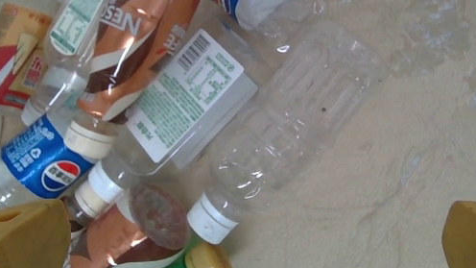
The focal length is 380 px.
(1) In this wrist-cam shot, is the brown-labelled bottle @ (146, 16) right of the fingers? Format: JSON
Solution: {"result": false}
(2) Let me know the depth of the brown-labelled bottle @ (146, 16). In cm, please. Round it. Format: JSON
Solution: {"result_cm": 25}
